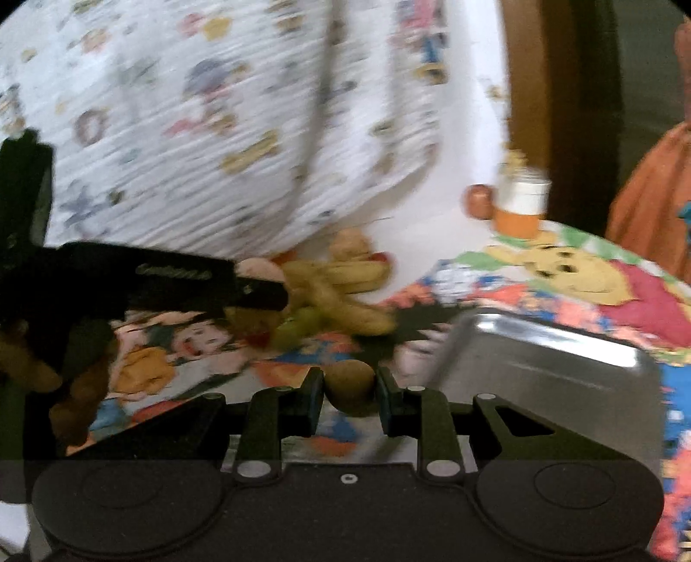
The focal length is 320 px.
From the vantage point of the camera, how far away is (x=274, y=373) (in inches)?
9.91

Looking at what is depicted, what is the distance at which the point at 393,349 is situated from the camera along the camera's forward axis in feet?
0.887

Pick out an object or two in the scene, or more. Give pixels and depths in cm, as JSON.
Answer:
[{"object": "small brown kiwi", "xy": [349, 386], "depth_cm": 12.5}, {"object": "orange-and-white cup", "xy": [520, 208], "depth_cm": 40.2}, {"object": "bright cartoon-printed cloth", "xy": [574, 277], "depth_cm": 33.5}]

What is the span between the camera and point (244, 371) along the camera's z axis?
0.835 ft

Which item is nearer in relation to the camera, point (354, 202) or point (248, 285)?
point (248, 285)

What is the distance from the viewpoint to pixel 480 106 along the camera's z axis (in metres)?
0.471

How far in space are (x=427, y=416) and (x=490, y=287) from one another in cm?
27.9

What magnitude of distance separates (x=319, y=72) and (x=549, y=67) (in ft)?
1.242

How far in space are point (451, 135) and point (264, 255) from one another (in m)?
0.367

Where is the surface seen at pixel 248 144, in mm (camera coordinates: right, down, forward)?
(-101, -153, 286)

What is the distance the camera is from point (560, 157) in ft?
1.475

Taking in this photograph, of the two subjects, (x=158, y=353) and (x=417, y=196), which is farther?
(x=417, y=196)

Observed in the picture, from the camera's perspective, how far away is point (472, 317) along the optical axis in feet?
0.911

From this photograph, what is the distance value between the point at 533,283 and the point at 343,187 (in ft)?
0.826

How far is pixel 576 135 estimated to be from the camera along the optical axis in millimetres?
466

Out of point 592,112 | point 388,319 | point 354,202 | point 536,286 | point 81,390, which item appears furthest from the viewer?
point 592,112

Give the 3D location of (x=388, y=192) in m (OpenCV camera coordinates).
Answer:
(0.056, -0.153, 0.450)

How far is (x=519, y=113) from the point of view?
1.362 feet
